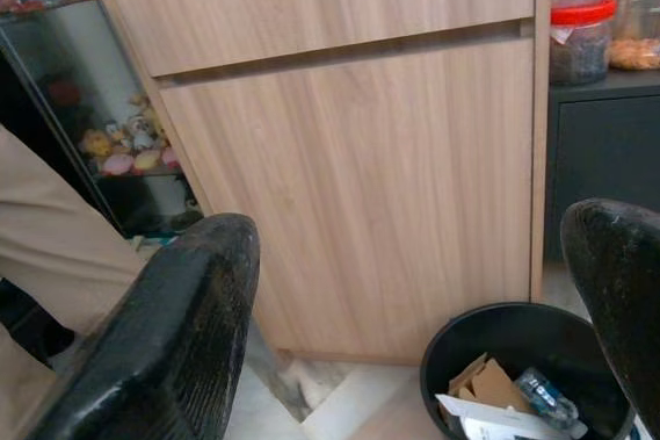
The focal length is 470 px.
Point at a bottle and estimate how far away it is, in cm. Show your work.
Location: (545, 398)
Edge pixels: (541, 416), (563, 395)
Span in the image = sqrt((563 - 541)^2 + (416 - 395)^2) = 30 px
Physical span ≈ 5.1 cm
Distance = focal length * physical span / span in the image = 470 * 5.1 / 30 = 79.9 cm
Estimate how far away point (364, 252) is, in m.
0.785
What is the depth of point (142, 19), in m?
0.616
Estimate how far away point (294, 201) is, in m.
0.752
